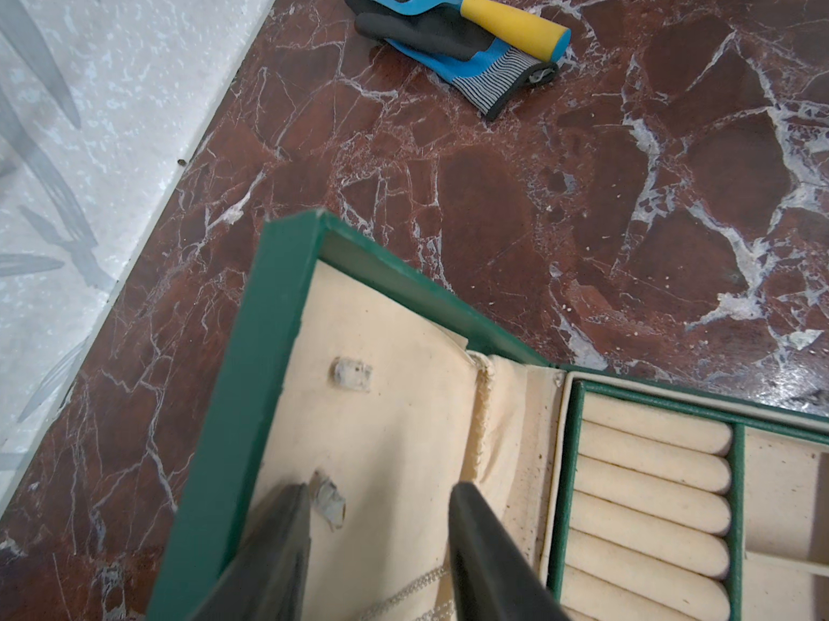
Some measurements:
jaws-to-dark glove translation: 10.2cm to the right, 11.5cm up, 32.3cm forward
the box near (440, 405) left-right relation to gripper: right
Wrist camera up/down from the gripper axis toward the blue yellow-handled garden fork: up
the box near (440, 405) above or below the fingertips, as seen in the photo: above
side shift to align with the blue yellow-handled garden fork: 12.7cm to the right
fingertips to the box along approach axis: 5.9cm
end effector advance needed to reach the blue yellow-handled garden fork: 30.7cm
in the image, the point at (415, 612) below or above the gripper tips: below
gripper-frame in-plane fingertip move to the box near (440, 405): 2.8cm to the right, 2.2cm down
